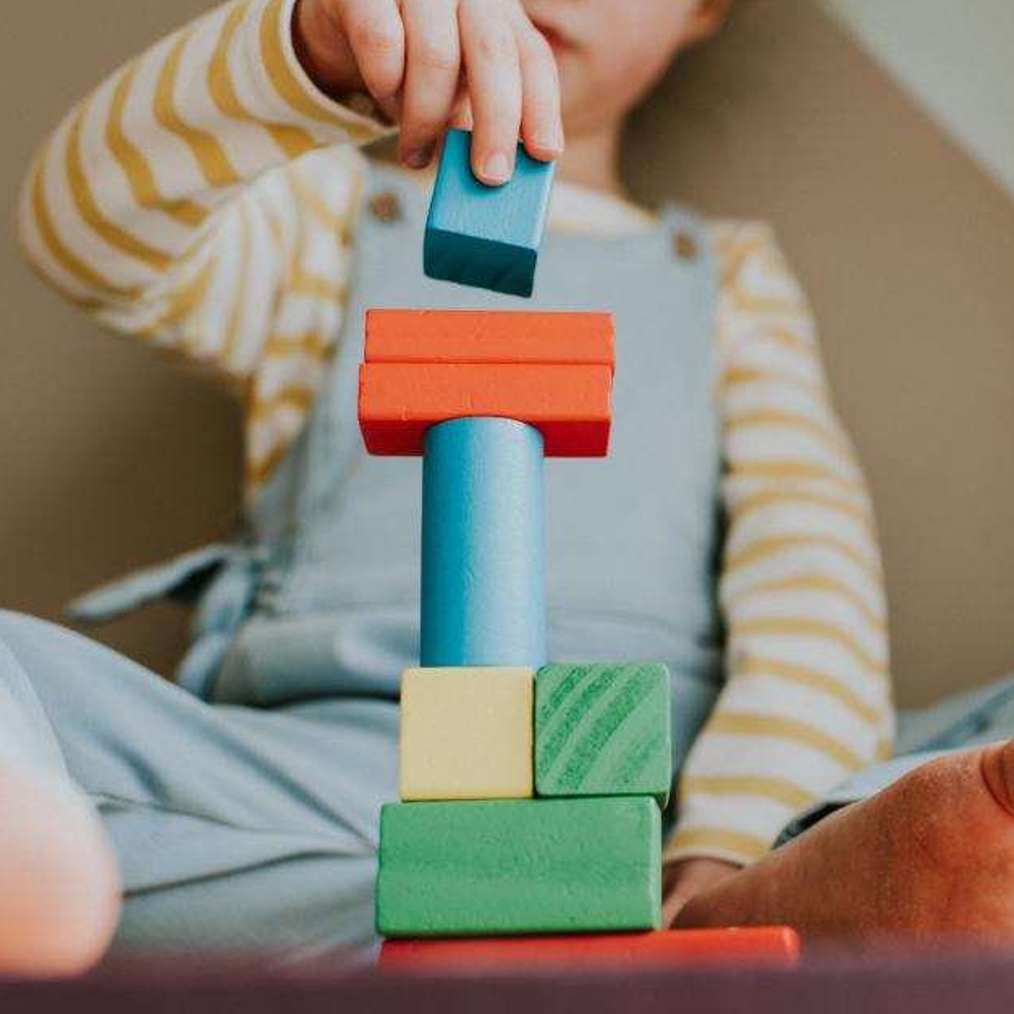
At full length, the blue wooden cylinder at (484, 544) measures close to 6 cm.
To fit around the blue wooden cylinder at (484, 544), the fingers should spread 3 cm.
At full length, the red rectangular block at (597, 950) measures close to 9 cm.
